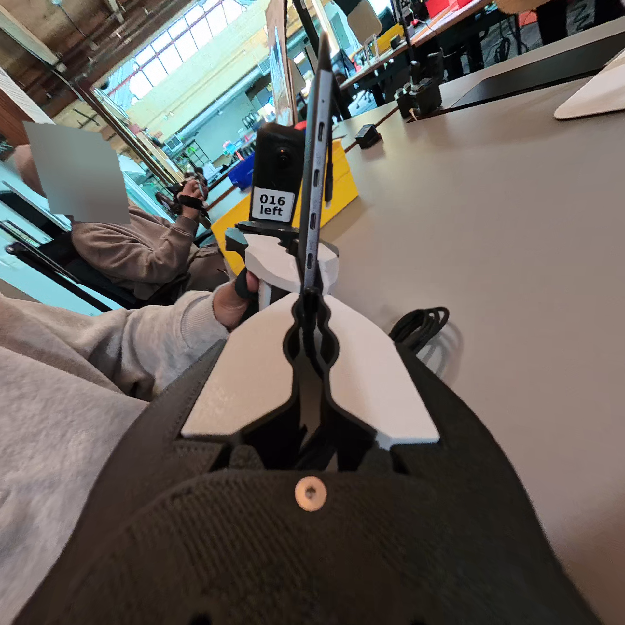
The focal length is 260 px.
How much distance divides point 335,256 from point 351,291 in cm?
14.6

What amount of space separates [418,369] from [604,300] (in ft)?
0.59

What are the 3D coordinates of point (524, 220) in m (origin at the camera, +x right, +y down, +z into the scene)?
(0.203, -0.089, 0.252)

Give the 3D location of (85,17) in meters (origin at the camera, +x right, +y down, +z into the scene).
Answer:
(-3.461, -4.498, 3.997)

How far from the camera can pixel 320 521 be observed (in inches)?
1.84

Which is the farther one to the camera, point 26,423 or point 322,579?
point 26,423

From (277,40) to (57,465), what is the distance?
57.21 inches

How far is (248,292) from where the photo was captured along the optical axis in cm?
21.0

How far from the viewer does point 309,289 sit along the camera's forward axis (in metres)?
0.14

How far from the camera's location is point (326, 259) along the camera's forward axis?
16.9 centimetres

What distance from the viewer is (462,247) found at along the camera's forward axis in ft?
0.90

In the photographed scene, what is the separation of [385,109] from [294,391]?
1.06 metres

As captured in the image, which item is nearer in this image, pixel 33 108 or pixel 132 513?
pixel 132 513

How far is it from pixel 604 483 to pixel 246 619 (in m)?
0.17

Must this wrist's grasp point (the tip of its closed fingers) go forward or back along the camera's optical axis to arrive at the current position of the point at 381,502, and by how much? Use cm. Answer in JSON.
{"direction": "back", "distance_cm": 9.6}

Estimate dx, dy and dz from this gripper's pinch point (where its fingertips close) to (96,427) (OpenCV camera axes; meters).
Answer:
(-0.188, 0.107, 0.083)

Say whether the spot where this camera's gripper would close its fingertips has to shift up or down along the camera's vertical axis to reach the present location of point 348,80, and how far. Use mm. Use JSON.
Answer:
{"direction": "up", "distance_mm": 2308}

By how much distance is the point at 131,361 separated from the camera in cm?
35.1

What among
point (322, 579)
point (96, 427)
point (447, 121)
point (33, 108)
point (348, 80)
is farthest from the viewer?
point (348, 80)

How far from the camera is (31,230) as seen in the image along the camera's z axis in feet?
12.83

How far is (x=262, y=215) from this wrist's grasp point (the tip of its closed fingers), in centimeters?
15.3

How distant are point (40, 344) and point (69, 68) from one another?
6687mm

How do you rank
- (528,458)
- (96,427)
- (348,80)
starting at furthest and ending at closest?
(348,80)
(96,427)
(528,458)

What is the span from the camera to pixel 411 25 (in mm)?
1863

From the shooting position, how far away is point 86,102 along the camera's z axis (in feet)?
14.78

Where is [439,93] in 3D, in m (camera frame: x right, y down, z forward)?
(0.280, -0.482, 0.579)

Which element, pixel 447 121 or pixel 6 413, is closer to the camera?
pixel 6 413
